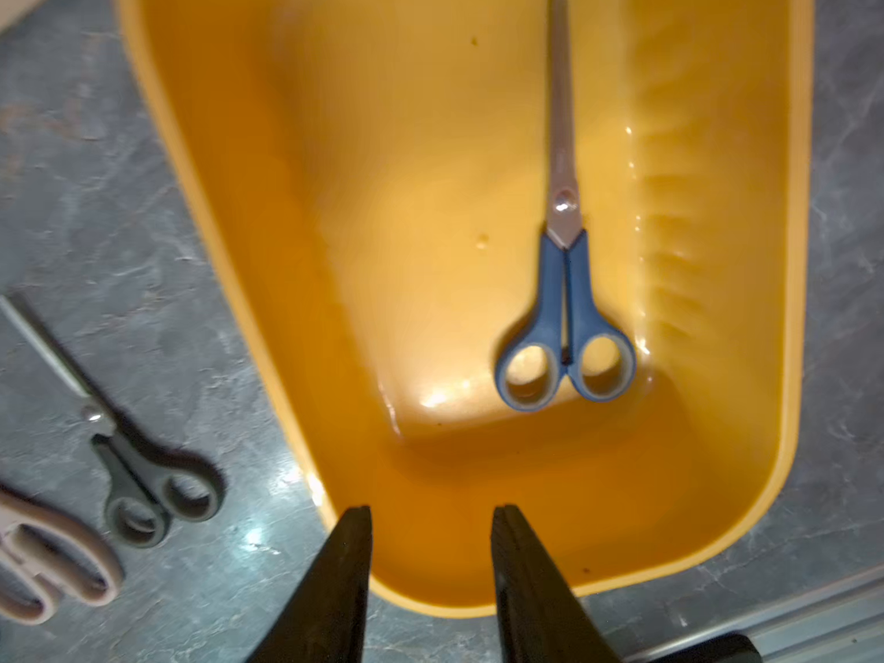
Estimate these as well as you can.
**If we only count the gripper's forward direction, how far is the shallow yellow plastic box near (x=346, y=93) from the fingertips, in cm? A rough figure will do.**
12 centimeters or so.

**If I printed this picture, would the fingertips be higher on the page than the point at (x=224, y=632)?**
Yes.

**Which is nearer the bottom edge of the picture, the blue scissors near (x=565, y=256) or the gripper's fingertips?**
The gripper's fingertips are nearer the bottom of the picture than the blue scissors near (x=565, y=256).

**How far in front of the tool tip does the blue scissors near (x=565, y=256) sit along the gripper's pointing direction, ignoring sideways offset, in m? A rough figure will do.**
0.11 meters in the pointing direction.

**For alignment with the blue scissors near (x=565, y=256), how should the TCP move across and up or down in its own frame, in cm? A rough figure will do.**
The gripper should go 6 centimeters right and 3 centimeters up.

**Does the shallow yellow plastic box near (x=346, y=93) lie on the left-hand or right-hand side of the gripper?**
Easy: left.

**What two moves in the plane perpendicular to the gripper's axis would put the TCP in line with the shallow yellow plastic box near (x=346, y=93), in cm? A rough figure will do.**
Move 3 centimeters left and 9 centimeters up.

